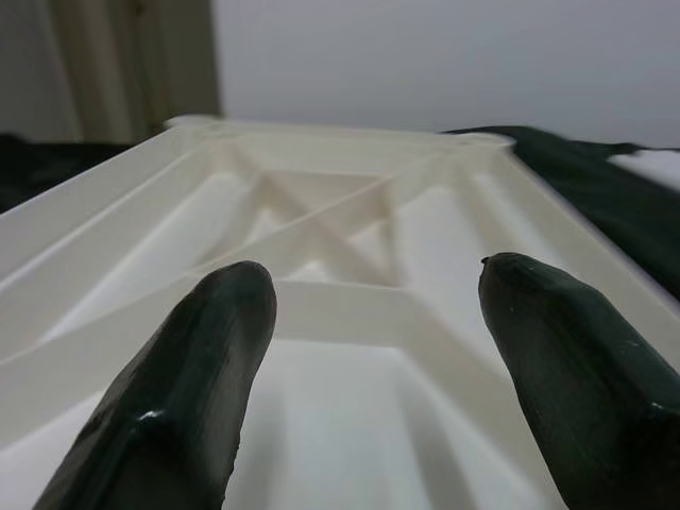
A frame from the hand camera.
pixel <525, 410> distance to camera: 8.1 cm
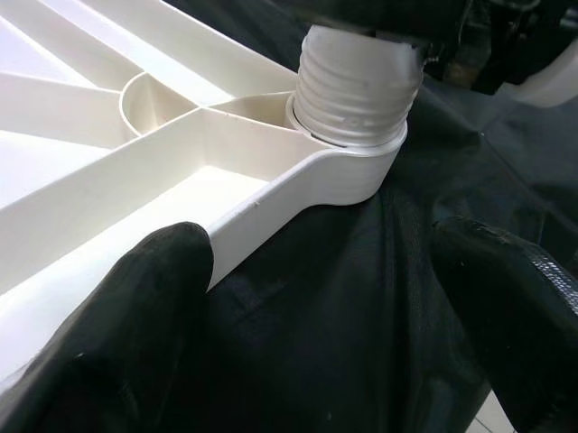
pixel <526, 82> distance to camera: 12.1 cm
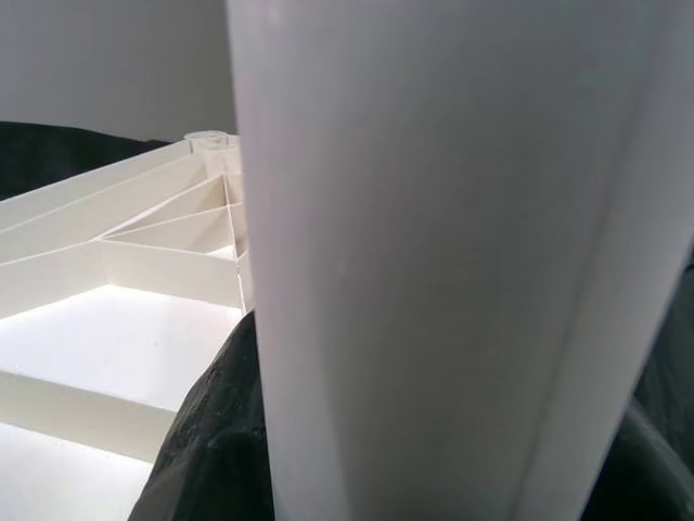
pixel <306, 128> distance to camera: 4.7 cm
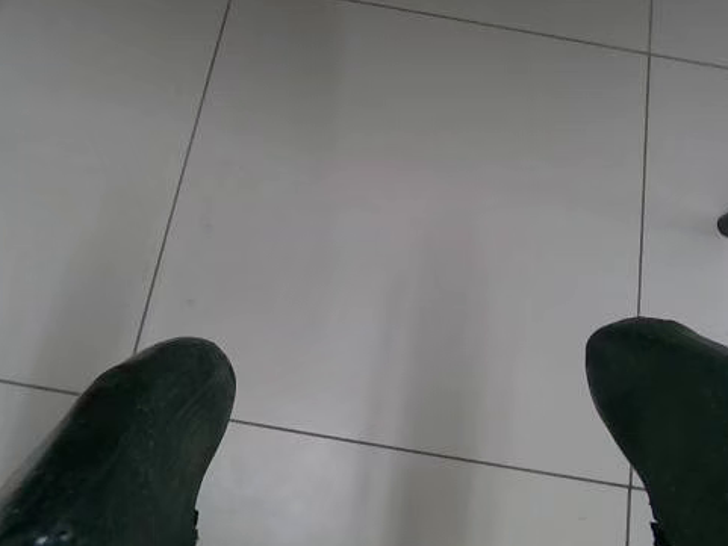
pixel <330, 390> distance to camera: 67.4 cm
